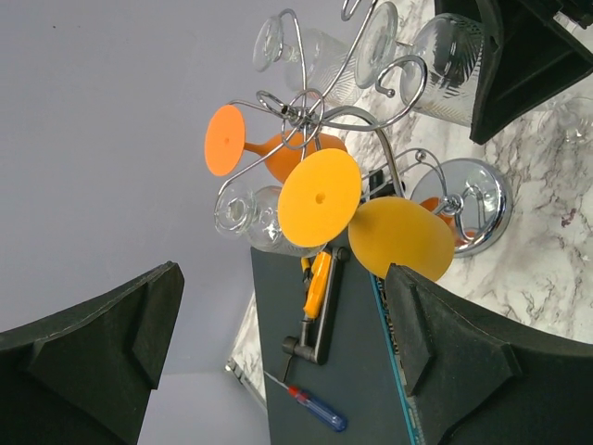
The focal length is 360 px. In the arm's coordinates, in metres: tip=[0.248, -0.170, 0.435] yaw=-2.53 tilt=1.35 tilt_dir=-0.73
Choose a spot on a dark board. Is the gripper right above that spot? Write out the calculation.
Dark board: pixel (371, 370)
Spot straight below the gripper: (546, 334)
Gap right in the image ≈ -0.228 m
Gap up in the image ≈ -0.037 m
Image right, in the arm's axes = (cos(yaw), sin(yaw)) = (cos(-2.53), sin(-2.53)) = (-0.819, -0.574)
Image up, in the arm's axes = (-sin(yaw), cos(yaw)) = (0.574, -0.819)
Move = gap right * image right + gap up * image up = -0.228 * (-0.819, -0.574) + (-0.037) * (0.574, -0.819) = (0.165, 0.161) m
Goal = tip + move = (0.248, -0.170) + (0.165, 0.161) = (0.413, -0.009) m
Length of the move = sqrt(0.165^2 + 0.161^2) = 0.231 m
Lined up (within 0.02 m)? 0.231 >= 0.02, so no
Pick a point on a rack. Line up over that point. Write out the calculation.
Rack: pixel (473, 198)
Spot straight below the gripper: (546, 334)
Gap right in the image ≈ -0.049 m
Gap up in the image ≈ 0.187 m
Image right, in the arm's axes = (cos(yaw), sin(yaw)) = (cos(-2.53), sin(-2.53)) = (-0.819, -0.574)
Image up, in the arm's axes = (-sin(yaw), cos(yaw)) = (0.574, -0.819)
Move = gap right * image right + gap up * image up = -0.049 * (-0.819, -0.574) + 0.187 * (0.574, -0.819) = (0.147, -0.125) m
Goal = tip + move = (0.248, -0.170) + (0.147, -0.125) = (0.395, -0.295) m
Length of the move = sqrt(0.147^2 + (-0.125)^2) = 0.193 m
Lined up already (within 0.02 m)? 0.193 >= 0.02, so no
